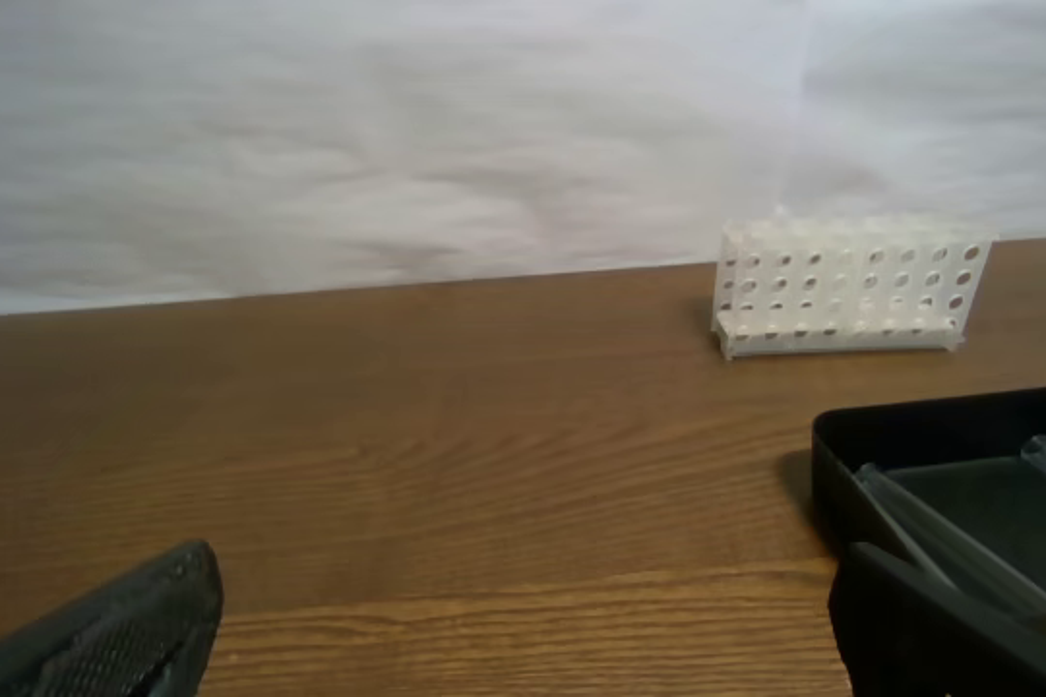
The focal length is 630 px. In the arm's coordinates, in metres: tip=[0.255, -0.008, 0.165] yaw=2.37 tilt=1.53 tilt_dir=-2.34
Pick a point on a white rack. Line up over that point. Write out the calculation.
White rack: at (837, 283)
Spot straight below the gripper: below the picture
Gap right in the picture ≈ 0.213 m
Gap up in the picture ≈ 0.361 m
Picture right, in the arm's axes = (cos(yaw), sin(yaw)) = (cos(2.37), sin(2.37)) = (-0.717, 0.697)
Picture up, in the arm's axes = (-sin(yaw), cos(yaw)) = (-0.697, -0.717)
Move = gap right × picture right + gap up × picture up = 0.213 × (-0.717, 0.697) + 0.361 × (-0.697, -0.717) = (-0.404, -0.110) m
Target = tip + move = (0.255, -0.008) + (-0.404, -0.110) = (-0.149, -0.118) m
Distance to move = √((-0.404)² + (-0.110)²) = 0.419 m
Lined up to begin with (within 0.02 m)? 0.419 ≥ 0.02, so no
